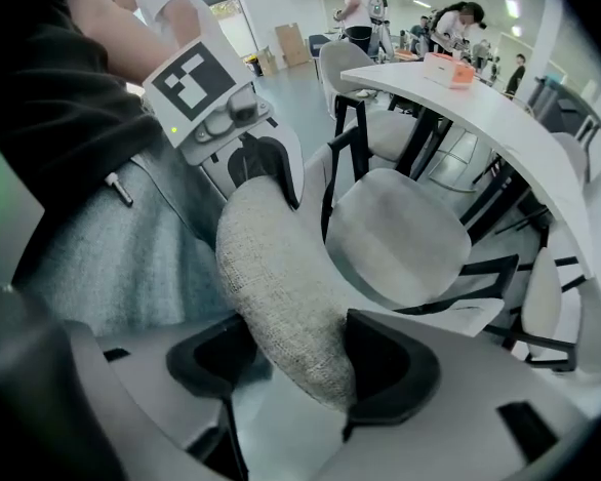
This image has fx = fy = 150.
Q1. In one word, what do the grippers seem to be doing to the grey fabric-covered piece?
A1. Gripping

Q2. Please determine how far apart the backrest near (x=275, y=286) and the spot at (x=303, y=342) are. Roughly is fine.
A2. 0.03 m

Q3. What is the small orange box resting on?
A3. The small orange box is on the white table.

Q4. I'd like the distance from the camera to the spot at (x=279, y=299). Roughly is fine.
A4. 0.08 m

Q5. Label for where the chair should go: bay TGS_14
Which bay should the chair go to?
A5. Bay TGS_14

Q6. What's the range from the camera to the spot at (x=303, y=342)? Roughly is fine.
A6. 0.07 m

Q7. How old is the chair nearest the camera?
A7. The photo can't show how old the chair is.

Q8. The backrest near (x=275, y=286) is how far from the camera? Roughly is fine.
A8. 0.09 m

